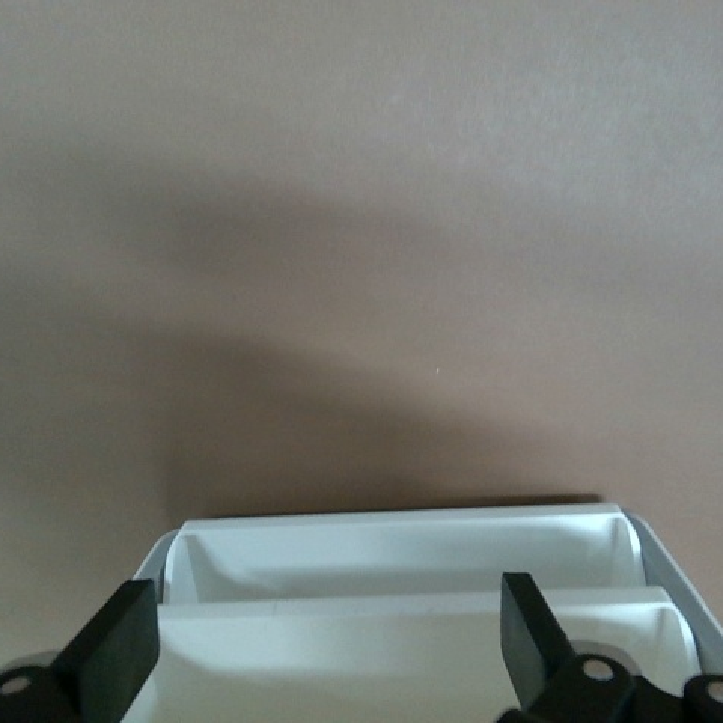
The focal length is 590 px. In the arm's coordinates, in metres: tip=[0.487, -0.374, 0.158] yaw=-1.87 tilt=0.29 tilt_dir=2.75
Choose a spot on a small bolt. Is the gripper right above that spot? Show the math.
Small bolt: pixel (720, 692)
Where the gripper would land: (357, 371)
Gap right in the image ≈ 0.069 m
Gap up in the image ≈ 0.034 m (measured parallel to the ground, though from here the point appears below the landing spot)
Image right, in the arm's axes = (cos(yaw), sin(yaw)) = (cos(-1.87), sin(-1.87)) = (-0.295, -0.956)
Image up, in the arm's axes = (-sin(yaw), cos(yaw)) = (0.956, -0.295)
Move = gap right × image right + gap up × image up = 0.069 × (-0.295, -0.956) + 0.034 × (0.956, -0.295) = (0.012, -0.076) m
Target = tip + move = (0.487, -0.374) + (0.012, -0.076) = (0.499, -0.450) m
Distance to move = √(0.012² + (-0.076)²) = 0.077 m
Lined up (within 0.02 m)? 0.077 ≥ 0.02, so no
